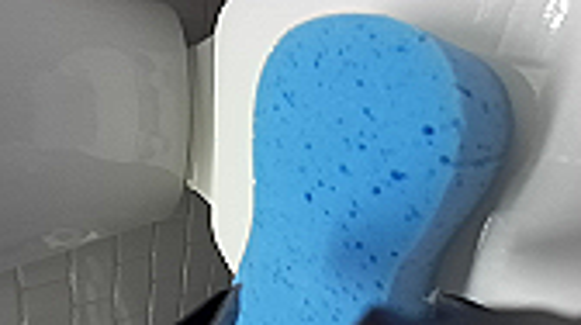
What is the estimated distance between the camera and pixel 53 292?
56.0 centimetres

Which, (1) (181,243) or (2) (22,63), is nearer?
(2) (22,63)

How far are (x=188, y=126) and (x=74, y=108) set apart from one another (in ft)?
0.37

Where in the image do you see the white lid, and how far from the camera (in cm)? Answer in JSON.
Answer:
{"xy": [250, 53], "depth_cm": 31.5}

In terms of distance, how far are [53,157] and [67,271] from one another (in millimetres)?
373

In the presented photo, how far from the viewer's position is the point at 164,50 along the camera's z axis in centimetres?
32.7

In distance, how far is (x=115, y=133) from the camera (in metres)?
0.33

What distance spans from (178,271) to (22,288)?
0.958 ft

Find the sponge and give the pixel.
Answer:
[364, 174]

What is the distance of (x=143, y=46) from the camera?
315mm

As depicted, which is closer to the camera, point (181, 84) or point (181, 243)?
point (181, 84)

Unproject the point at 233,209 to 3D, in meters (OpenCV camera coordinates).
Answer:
(-0.059, 0.053, 0.364)

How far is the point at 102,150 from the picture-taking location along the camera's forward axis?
32.6 cm

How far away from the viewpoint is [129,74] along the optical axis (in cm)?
31.7

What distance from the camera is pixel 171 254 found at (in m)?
0.70

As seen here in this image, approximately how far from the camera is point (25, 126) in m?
0.29

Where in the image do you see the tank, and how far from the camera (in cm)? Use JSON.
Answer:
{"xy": [88, 129], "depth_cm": 31.3}

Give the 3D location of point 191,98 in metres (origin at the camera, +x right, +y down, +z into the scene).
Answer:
(-0.109, -0.081, 0.366)

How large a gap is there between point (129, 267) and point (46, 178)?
40.4 cm

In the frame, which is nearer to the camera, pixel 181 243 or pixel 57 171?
pixel 57 171
